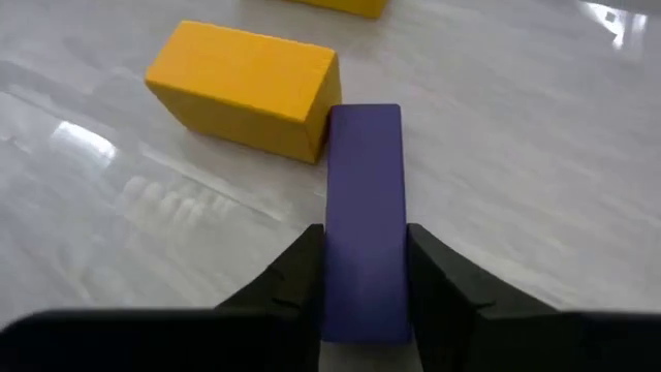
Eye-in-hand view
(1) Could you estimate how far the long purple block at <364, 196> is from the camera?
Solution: 0.095 meters
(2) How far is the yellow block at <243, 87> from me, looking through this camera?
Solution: 0.092 meters
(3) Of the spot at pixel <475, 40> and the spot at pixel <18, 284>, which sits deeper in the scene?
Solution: the spot at pixel <475, 40>
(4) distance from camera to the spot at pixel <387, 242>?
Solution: 0.091 meters
